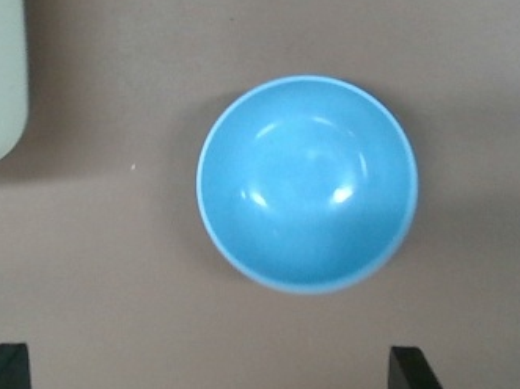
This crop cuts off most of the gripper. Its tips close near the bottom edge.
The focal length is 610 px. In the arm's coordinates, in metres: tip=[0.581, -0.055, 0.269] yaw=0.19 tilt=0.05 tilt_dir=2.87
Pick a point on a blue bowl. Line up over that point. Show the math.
Blue bowl: at (307, 173)
Spot straight below the gripper: (248, 219)
Gap right in the picture ≈ 0.040 m
Gap up in the picture ≈ 0.030 m
Picture right, in the arm's axes = (cos(yaw), sin(yaw)) = (cos(0.19), sin(0.19)) = (0.982, 0.189)
Picture up, in the arm's axes = (-sin(yaw), cos(yaw)) = (-0.189, 0.982)
Move = gap right × picture right + gap up × picture up = 0.040 × (0.982, 0.189) + 0.030 × (-0.189, 0.982) = (0.034, 0.037) m
New position = tip + move = (0.581, -0.055) + (0.034, 0.037) = (0.615, -0.018) m
Distance to move = √(0.034² + 0.037²) = 0.050 m
Lined up before moving (within 0.02 m)? 0.050 ≥ 0.02, so no
